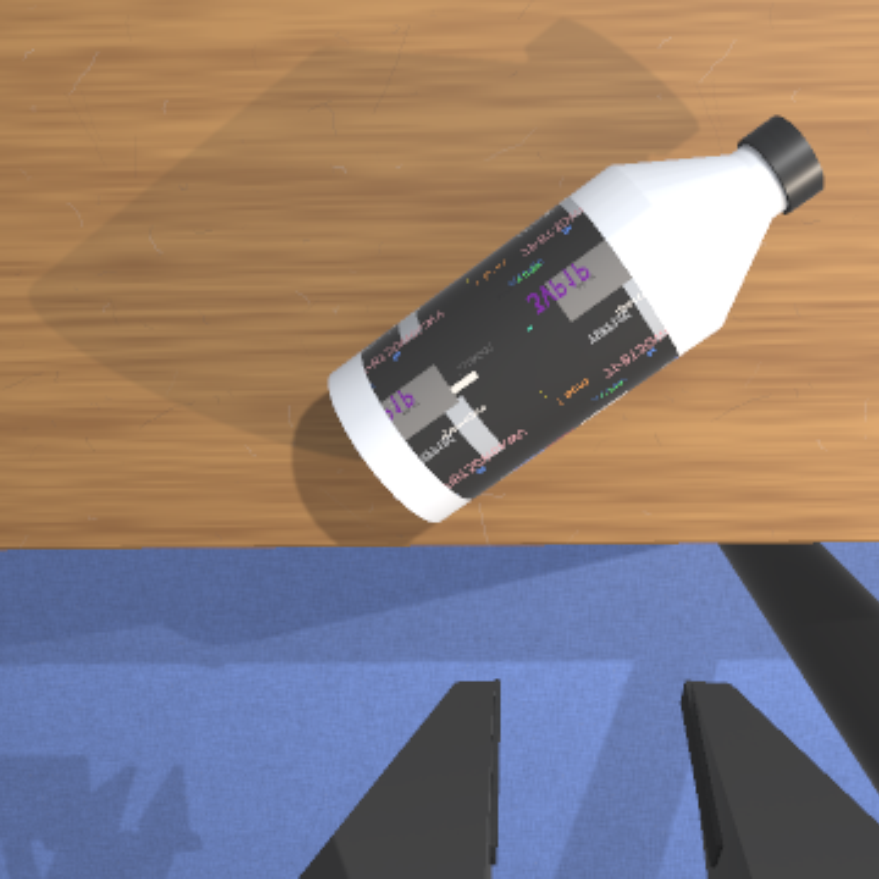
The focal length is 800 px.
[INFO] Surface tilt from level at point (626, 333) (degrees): 20
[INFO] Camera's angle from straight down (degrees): 15
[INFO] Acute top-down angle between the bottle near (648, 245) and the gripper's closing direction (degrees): 36
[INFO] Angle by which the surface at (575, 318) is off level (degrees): 4
